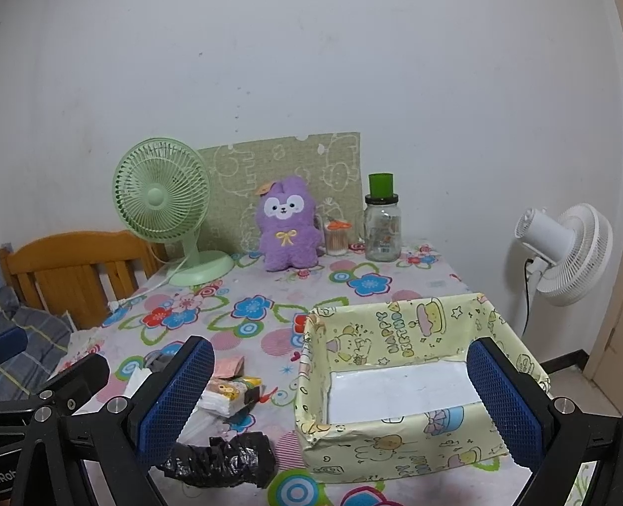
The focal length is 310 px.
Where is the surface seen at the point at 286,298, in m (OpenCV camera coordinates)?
(-0.046, 0.083, 0.558)

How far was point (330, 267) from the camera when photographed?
0.67 meters

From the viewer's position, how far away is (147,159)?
1.711 feet

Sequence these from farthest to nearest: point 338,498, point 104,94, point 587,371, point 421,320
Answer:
point 587,371 → point 104,94 → point 421,320 → point 338,498

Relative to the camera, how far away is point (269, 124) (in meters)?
0.71

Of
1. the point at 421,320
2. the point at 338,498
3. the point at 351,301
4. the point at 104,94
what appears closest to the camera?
the point at 338,498

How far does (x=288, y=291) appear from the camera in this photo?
23.05 inches

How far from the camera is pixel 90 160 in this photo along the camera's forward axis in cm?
73.4

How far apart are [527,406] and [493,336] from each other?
0.24 m

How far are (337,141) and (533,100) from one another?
0.60 metres

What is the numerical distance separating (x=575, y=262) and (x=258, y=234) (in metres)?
0.82

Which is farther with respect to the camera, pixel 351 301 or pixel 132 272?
pixel 132 272

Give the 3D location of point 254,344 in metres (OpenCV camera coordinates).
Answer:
(-0.085, 0.135, 0.435)

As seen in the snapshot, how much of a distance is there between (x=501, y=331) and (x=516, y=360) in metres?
0.04

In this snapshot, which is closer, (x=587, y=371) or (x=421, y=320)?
(x=421, y=320)

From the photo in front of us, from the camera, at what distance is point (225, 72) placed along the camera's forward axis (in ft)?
2.16

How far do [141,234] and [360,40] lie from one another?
67.9 centimetres

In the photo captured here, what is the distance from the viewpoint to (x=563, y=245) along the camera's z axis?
578 mm

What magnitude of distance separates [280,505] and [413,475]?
121 mm

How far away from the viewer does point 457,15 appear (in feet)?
1.85

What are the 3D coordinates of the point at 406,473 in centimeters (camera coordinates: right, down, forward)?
(7.6, 18.9, 20.2)

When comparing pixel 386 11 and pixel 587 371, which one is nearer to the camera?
pixel 386 11

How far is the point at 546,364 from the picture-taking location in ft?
3.25
